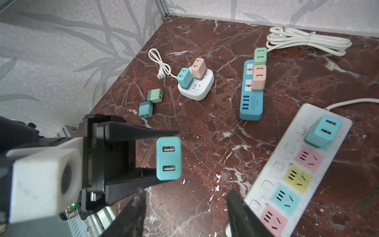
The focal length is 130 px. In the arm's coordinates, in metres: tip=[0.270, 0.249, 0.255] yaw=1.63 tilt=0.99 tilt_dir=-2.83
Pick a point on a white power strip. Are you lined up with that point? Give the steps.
White power strip: pixel (272, 176)
Where the gripper would land if lowered vertically: (222, 194)
Gap right in the picture ≈ 0.103 m
Gap up in the picture ≈ 0.028 m
Picture right, in the arm's axes = (cos(yaw), sin(yaw)) = (cos(1.63), sin(1.63)) = (-0.059, 0.998)
Picture up, in the arm's axes = (-sin(yaw), cos(yaw)) = (-0.998, -0.059)
Move = gap right * picture right + gap up * picture up = 0.103 * (-0.059, 0.998) + 0.028 * (-0.998, -0.059) = (-0.034, 0.101) m
New position = tip + move = (0.270, 0.249) + (-0.034, 0.101) = (0.236, 0.350) m
Length of the move = sqrt((-0.034)^2 + 0.101^2) = 0.107 m
Lined up (within 0.02 m)? 0.107 >= 0.02, so no
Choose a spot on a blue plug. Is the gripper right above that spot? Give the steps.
Blue plug: pixel (323, 131)
Where the gripper would land if lowered vertically: (222, 194)
Gap right in the picture ≈ 0.183 m
Gap up in the picture ≈ 0.085 m
Picture right, in the arm's axes = (cos(yaw), sin(yaw)) = (cos(1.63), sin(1.63)) = (-0.059, 0.998)
Picture up, in the arm's axes = (-sin(yaw), cos(yaw)) = (-0.998, -0.059)
Move = gap right * picture right + gap up * picture up = 0.183 * (-0.059, 0.998) + 0.085 * (-0.998, -0.059) = (-0.096, 0.178) m
New position = tip + move = (0.270, 0.249) + (-0.096, 0.178) = (0.174, 0.427) m
Length of the move = sqrt((-0.096)^2 + 0.178^2) = 0.202 m
Lined up (within 0.02 m)? 0.202 >= 0.02, so no
